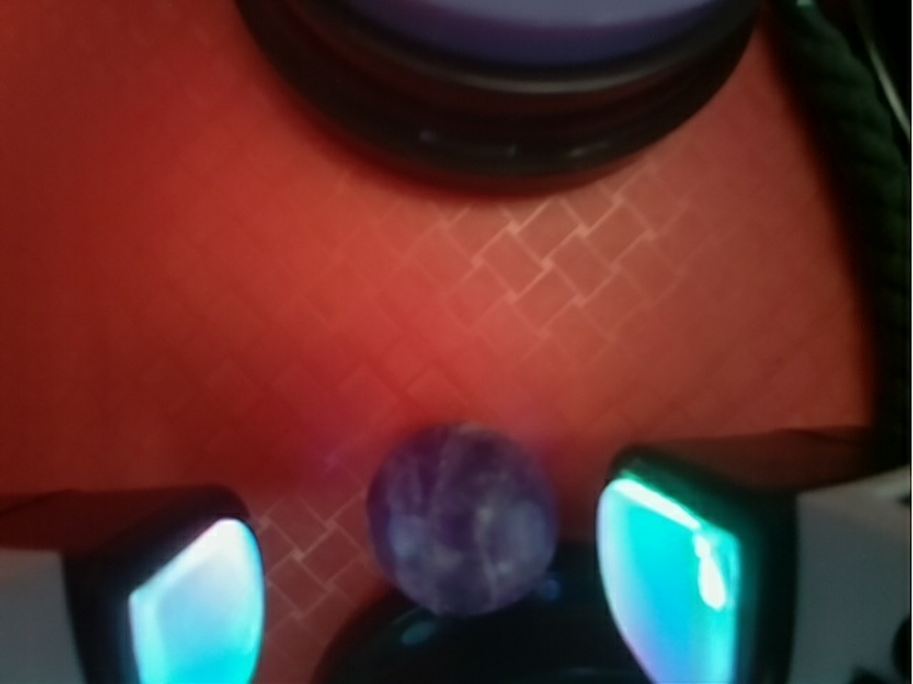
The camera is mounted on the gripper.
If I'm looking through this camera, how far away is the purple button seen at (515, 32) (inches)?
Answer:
Roughly 1.8 in.
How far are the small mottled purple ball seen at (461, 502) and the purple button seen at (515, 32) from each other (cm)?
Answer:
That's roughly 5.3 cm.
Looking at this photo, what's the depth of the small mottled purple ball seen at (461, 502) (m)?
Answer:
I'd say 0.057 m.
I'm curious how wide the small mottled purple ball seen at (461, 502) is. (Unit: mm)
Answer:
Approximately 25 mm.
